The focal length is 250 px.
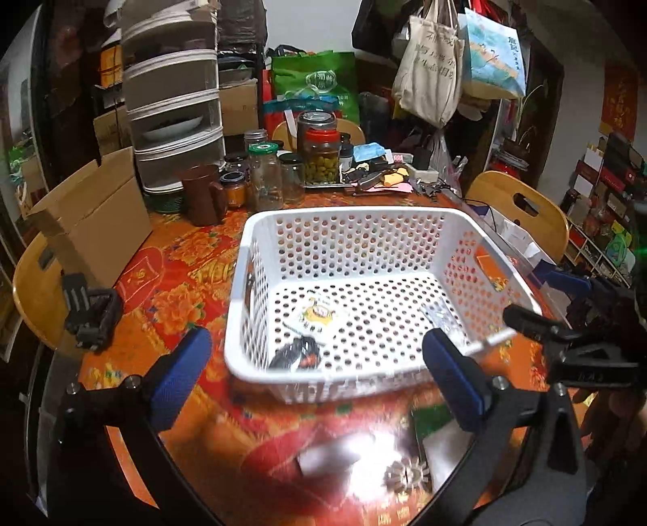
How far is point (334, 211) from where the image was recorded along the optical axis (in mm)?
312

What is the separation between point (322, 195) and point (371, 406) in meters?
0.489

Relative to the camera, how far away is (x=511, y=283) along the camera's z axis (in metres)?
0.226

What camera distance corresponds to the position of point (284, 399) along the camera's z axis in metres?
0.228

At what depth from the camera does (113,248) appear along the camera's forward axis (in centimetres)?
34.8

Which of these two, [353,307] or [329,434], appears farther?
[353,307]

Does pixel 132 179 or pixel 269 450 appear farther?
pixel 132 179

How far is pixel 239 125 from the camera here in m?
0.845

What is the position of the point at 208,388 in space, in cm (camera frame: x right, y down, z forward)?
(-12.9, 15.7, 24.9)

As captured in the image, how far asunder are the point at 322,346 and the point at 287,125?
92.4cm

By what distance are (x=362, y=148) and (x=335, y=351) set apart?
576 mm

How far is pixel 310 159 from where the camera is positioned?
58.9 centimetres

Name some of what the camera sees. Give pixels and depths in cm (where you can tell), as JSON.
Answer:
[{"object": "brown mug", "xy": [202, 195], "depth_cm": 45.5}, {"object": "white perforated basket", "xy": [343, 213], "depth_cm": 31.6}, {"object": "clear plastic packet", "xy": [439, 316]}, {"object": "cardboard box", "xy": [93, 219]}]

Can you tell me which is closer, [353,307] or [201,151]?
[353,307]

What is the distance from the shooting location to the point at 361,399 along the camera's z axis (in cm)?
24.9

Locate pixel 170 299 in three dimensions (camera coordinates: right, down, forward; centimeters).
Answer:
(-23.4, 6.8, 34.5)

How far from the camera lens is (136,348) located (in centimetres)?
27.1

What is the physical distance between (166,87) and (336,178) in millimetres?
469
